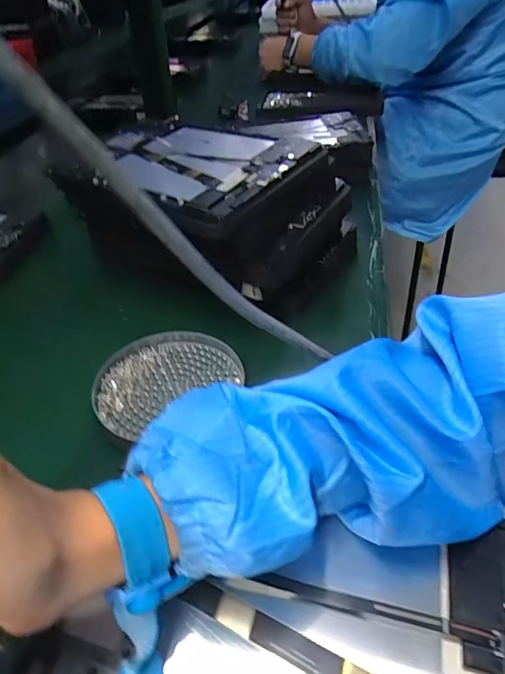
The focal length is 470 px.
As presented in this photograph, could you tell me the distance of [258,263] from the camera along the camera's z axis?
1.300 ft

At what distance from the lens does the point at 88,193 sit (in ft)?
1.504

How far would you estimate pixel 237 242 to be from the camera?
1.241 feet

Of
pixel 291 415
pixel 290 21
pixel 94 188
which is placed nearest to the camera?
pixel 291 415

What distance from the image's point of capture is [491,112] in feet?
3.314

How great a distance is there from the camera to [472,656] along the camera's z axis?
0.216 m

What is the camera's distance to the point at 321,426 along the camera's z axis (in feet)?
0.764

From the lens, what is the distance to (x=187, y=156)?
0.459 m

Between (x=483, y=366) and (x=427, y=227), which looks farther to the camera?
(x=427, y=227)

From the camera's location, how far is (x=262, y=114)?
905mm

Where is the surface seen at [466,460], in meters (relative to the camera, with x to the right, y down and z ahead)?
(0.111, 0.064, 0.245)

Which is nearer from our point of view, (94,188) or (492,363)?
(492,363)

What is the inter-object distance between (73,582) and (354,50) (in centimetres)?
103.8

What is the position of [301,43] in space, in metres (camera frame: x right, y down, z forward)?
(0.106, -0.633, 1.022)

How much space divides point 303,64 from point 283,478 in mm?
1084

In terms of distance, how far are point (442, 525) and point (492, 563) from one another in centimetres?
4.0

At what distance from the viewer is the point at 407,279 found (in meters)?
1.420

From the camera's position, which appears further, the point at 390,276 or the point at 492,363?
the point at 390,276

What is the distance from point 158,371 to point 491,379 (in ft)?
0.815

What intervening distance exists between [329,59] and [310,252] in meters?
0.709

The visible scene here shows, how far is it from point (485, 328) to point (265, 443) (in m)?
0.130

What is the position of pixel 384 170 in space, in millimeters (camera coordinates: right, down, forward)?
(310, -389, 1106)

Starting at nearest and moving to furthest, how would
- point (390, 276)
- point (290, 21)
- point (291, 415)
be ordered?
point (291, 415)
point (290, 21)
point (390, 276)
